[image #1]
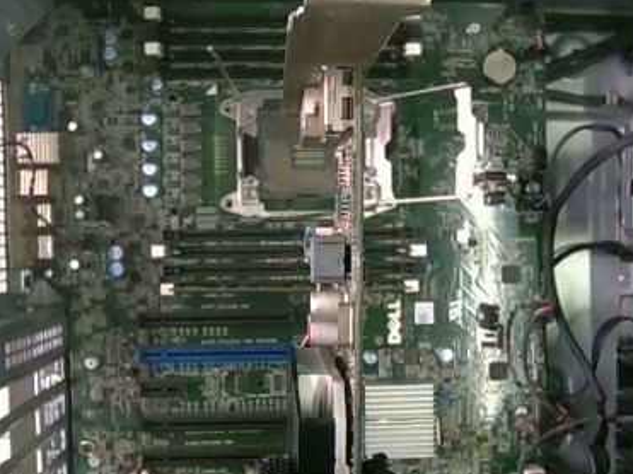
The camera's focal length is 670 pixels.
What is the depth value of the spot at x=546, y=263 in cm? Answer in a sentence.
Its depth is about 40.2cm.

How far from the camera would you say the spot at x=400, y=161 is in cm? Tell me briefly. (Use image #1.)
Approximately 40.1cm.

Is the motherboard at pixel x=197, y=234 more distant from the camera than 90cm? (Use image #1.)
No.

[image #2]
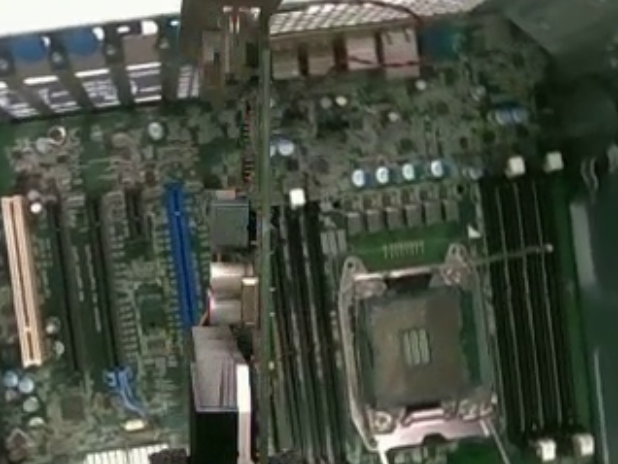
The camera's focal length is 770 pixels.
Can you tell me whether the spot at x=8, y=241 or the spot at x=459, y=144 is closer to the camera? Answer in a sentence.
The spot at x=8, y=241 is the nearer one.

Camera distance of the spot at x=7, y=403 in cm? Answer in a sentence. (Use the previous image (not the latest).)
I'd estimate 29.7cm.

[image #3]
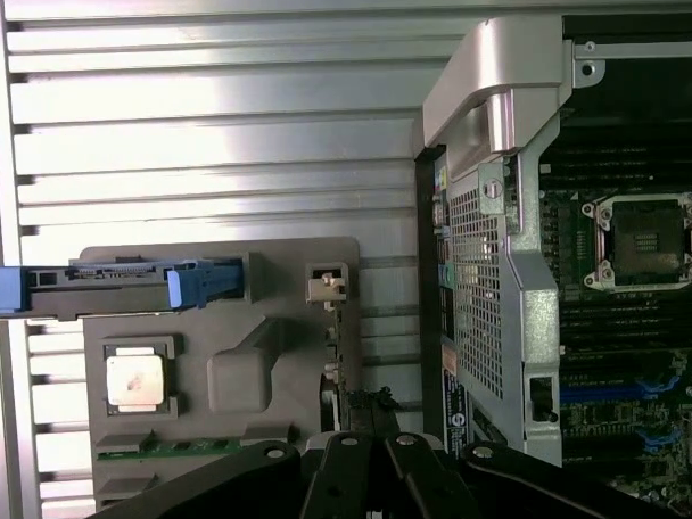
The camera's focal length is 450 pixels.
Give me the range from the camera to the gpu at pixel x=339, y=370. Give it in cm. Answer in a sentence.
I'd estimate 27.8cm.

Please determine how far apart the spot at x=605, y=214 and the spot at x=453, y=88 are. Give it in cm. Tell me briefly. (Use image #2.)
approx 9.8cm

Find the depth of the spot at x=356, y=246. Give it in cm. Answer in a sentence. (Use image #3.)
It's roughly 35.7cm from the lens.

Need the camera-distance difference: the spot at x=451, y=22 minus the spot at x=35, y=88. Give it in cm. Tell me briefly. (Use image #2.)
Roughly 9.8cm farther from the camera.

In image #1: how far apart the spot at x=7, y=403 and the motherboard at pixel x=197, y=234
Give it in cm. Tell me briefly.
Around 14.1cm.

